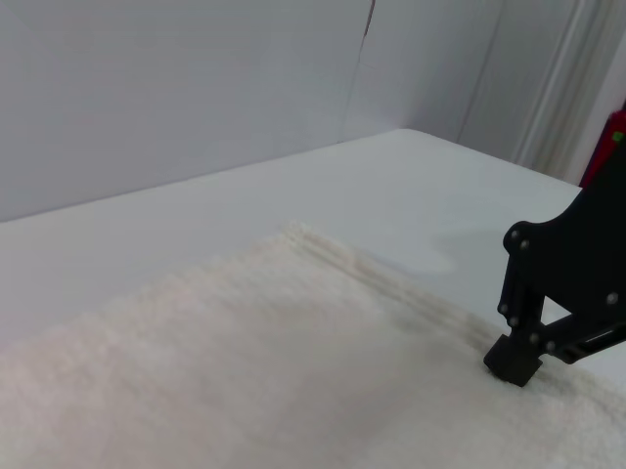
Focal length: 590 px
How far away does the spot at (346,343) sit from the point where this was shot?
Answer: approximately 316 millimeters
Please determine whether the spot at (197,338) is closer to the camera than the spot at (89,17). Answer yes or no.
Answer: yes
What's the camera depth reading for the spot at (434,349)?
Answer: approximately 328 millimeters
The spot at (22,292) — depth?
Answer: approximately 303 millimeters
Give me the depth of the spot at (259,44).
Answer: approximately 478 millimeters
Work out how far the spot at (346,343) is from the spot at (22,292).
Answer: approximately 167 millimeters
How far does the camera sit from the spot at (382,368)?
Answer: approximately 303 millimeters
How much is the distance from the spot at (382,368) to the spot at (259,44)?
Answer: approximately 292 millimeters
